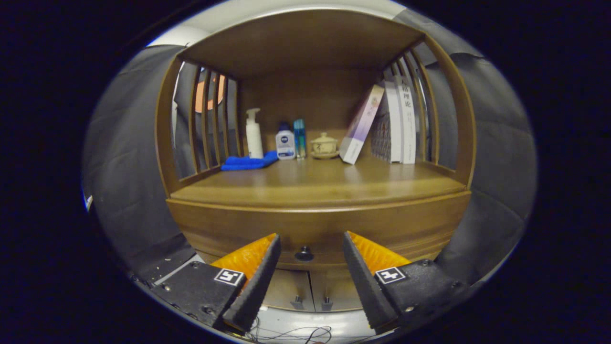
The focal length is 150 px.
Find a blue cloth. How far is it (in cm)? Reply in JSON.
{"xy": [248, 162], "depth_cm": 38.6}
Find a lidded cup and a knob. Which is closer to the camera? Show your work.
Lidded cup: at (324, 145), depth ≈ 42.7 cm
Knob: at (303, 253), depth ≈ 17.9 cm
Compare the depths: 17.9 < 42.7
Closer to the camera: knob
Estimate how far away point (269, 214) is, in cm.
17.3
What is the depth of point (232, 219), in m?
0.181
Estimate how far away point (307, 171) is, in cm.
32.5
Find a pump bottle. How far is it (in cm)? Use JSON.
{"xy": [253, 134], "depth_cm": 43.5}
